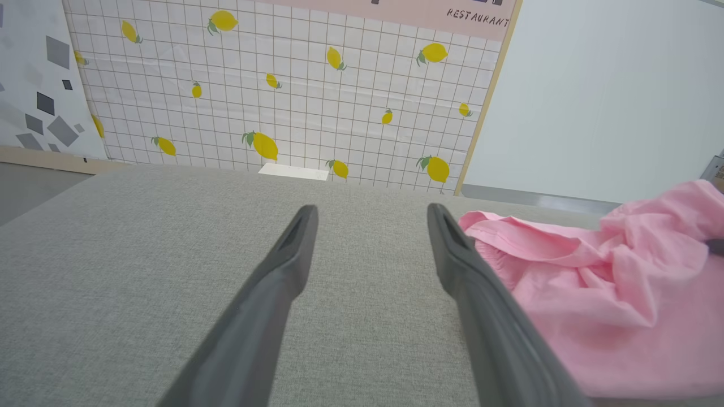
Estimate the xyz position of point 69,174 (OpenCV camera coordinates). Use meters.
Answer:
(-1.062, -0.061, 0.953)

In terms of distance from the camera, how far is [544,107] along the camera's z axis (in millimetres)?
949

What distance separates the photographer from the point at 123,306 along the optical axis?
20.0cm

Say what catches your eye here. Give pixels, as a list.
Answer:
- garment (610, 293)

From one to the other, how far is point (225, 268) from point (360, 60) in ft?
2.269

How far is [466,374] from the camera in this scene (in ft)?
0.621

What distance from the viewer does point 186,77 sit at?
0.791m

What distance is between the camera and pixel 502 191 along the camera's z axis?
113.5 centimetres

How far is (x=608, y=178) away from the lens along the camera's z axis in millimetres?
1093

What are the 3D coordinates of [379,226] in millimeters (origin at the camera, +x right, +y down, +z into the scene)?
(23, 42, 326)

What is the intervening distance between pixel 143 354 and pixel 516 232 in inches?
12.30

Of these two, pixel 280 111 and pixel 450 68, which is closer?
pixel 450 68

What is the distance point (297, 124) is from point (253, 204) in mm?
572

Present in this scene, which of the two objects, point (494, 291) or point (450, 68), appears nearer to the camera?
point (494, 291)

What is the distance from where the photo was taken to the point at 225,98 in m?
0.820

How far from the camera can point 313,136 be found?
876 millimetres

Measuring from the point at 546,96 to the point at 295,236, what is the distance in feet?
3.690

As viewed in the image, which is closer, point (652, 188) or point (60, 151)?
point (60, 151)
